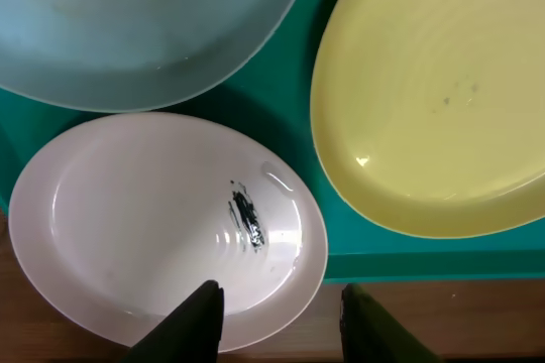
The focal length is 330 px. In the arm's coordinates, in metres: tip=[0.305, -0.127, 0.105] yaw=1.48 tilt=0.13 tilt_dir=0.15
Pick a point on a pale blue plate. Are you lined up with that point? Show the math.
Pale blue plate: pixel (109, 50)
Where the gripper would land: (275, 151)
Offset right in the picture ≈ -0.078 m
Offset up in the picture ≈ 0.047 m
Picture right, in the arm's axes = (cos(yaw), sin(yaw)) = (cos(1.48), sin(1.48)) = (0.091, 0.996)
Picture up, in the arm's axes = (-sin(yaw), cos(yaw)) = (-0.996, 0.091)
Move = offset right · picture right + offset up · picture up = -0.078 · (0.091, 0.996) + 0.047 · (-0.996, 0.091) = (-0.054, -0.073) m
New position = tip + move = (0.305, -0.127) + (-0.054, -0.073) = (0.251, -0.200) m
Distance to move = √((-0.054)² + (-0.073)²) = 0.091 m
Lined up (within 0.02 m)? 0.091 ≥ 0.02, so no
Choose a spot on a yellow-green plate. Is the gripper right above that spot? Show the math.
Yellow-green plate: pixel (462, 111)
Where the gripper would land: (275, 151)
Offset right in the picture ≈ 0.101 m
Offset up in the picture ≈ 0.016 m
Picture right, in the arm's axes = (cos(yaw), sin(yaw)) = (cos(1.48), sin(1.48)) = (0.091, 0.996)
Picture up, in the arm's axes = (-sin(yaw), cos(yaw)) = (-0.996, 0.091)
Move = offset right · picture right + offset up · picture up = 0.101 · (0.091, 0.996) + 0.016 · (-0.996, 0.091) = (-0.007, 0.102) m
New position = tip + move = (0.305, -0.127) + (-0.007, 0.102) = (0.298, -0.025) m
Distance to move = √((-0.007)² + 0.102²) = 0.102 m
Lined up (within 0.02 m)? 0.102 ≥ 0.02, so no
